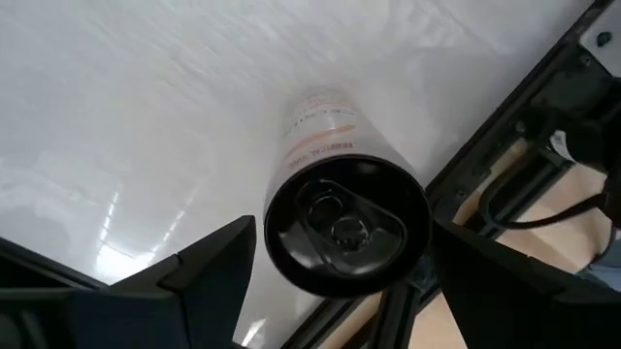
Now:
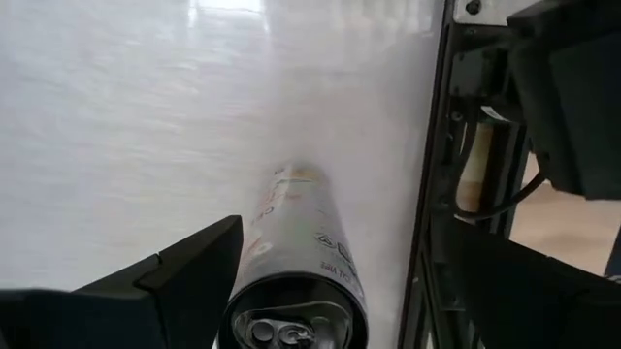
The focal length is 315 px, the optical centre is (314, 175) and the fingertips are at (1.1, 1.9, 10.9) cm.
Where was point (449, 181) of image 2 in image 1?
[473, 180]
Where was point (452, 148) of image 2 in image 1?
[494, 154]
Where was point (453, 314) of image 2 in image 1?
[413, 291]
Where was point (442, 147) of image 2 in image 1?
[487, 148]
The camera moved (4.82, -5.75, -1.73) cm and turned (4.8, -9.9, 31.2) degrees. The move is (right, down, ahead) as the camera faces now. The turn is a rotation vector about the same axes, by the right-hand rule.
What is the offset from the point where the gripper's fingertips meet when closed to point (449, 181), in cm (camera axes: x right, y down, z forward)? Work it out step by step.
Same point in image 1: (473, 180)
Lens distortion: small
With the camera's turn undone = (473, 180) rotated by (-4.8, 9.9, -31.2) degrees = (528, 100)
Parallax in y = 100 − 181 = -81 px
Pixels from centre = 100 − 175 = -75 px
Depth = (focal length × move down − pixels from centre × move ahead) ÷ parallax = (315 × (-5.75) − (-75) × (-1.73)) ÷ (-81) = (-1811.25 − 129.75) ÷ (-81) = -1941 ÷ (-81) = 24.0 cm
Right of the camera = (x − centre x) × depth ÷ focal length = (449 − 314) × 24.0 ÷ 315 = 10.3 cm
Down from the camera = (y − centre y) × depth ÷ focal length = (181 − 175) × 24.0 ÷ 315 = 0.5 cm
Offset = (right, down, depth) − fingertips = (10.3, 0.5, 24.0) − (1.1, 1.9, 10.9) = (9.2, -1.4, 13.1) cm
Between the fingers? no
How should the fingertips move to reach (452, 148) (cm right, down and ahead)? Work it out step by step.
Same point in image 1: (494, 154)
Lens distortion: small
With the camera's turn undone = (494, 154) rotated by (-4.8, 9.9, -31.2) degrees = (533, 64)
Parallax in y = 64 − 148 = -84 px
Pixels from centre = 64 − 175 = -111 px
Depth = (focal length × move down − pixels from centre × move ahead) ÷ parallax = (315 × (-5.75) − (-111) × (-1.73)) ÷ (-84) = (-1811.25 − 192.03) ÷ (-84) = -2003.28 ÷ (-84) = 23.8 cm
Right of the camera = (x − centre x) × depth ÷ focal length = (452 − 314) × 23.8 ÷ 315 = 10.4 cm
Down from the camera = (y − centre y) × depth ÷ focal length = (148 − 175) × 23.8 ÷ 315 = -2.0 cm
Offset = (right, down, depth) − fingertips = (10.4, -2.0, 23.8) − (1.1, 1.9, 10.9) = (9.3, -3.9, 12.9) cm
Between the fingers? no
